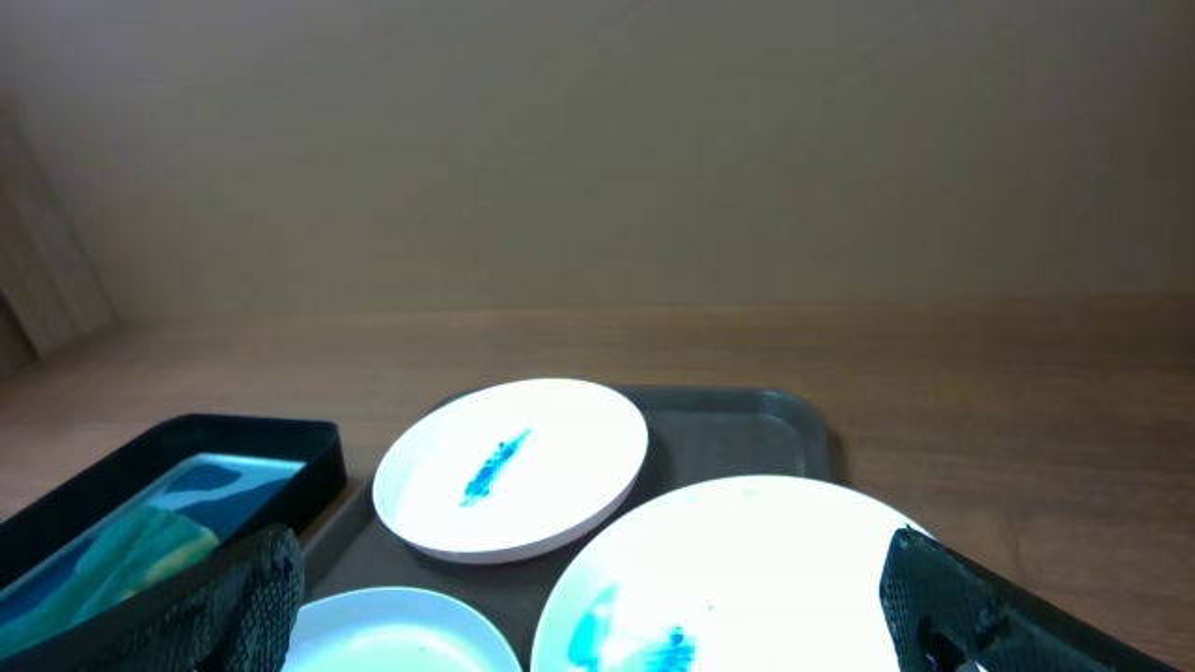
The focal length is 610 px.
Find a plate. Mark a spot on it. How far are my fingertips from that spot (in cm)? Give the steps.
Where the fingertips would meet: at (590, 556), depth ≈ 9.5 cm
Plate: at (508, 473), depth ≈ 41.7 cm
Forward = object depth − fingertip depth = 41.7 − 9.5 = 32.2 cm
Right of the fingertips ≈ -5.7 cm
Down from the fingertips ≈ 6.1 cm
Straight-line distance = √(forward² + right² + down²) = √(32.2² + (-5.7)² + 6.1²) = 33.3 cm
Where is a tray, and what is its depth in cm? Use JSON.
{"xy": [729, 432], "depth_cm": 42.5}
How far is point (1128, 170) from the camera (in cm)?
47.8
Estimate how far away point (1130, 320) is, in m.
0.48
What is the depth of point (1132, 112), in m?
0.46
